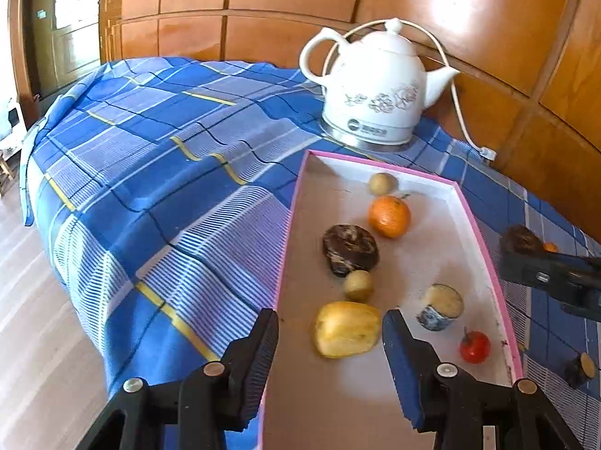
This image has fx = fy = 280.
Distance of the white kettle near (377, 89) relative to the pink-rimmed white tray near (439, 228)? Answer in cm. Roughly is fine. 20 centimetres or so.
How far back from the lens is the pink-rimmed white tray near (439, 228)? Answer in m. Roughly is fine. The depth is 0.30 metres.
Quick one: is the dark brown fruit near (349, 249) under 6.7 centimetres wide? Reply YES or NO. YES
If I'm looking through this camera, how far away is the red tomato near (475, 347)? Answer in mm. The depth is 182 millimetres.
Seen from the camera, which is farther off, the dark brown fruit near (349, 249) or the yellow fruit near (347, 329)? I think the dark brown fruit.
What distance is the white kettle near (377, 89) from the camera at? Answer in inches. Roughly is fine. Depth: 13 inches.
